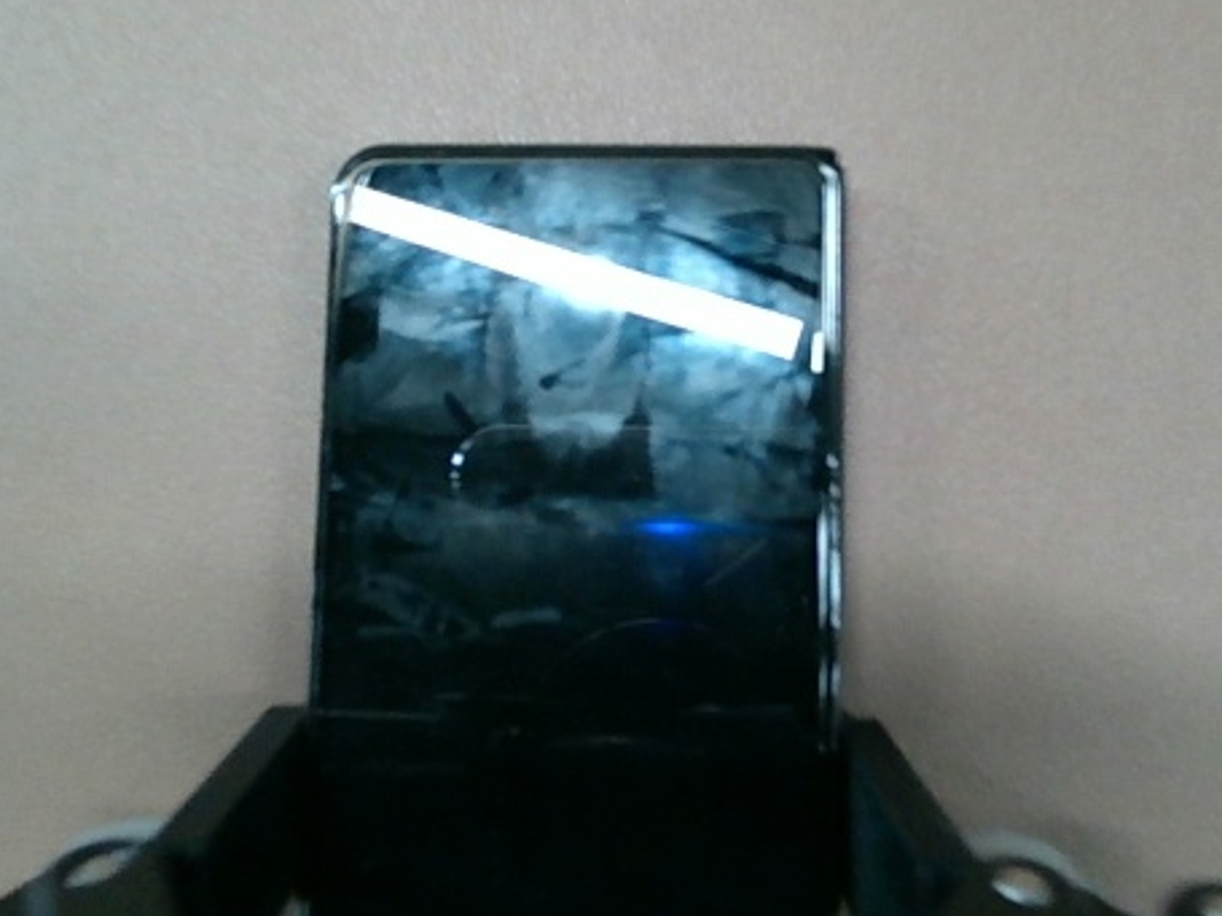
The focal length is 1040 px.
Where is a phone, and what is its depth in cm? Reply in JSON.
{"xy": [578, 565], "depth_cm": 14.0}
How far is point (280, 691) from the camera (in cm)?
15.3
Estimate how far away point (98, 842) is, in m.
0.14
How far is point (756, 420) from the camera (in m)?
0.14
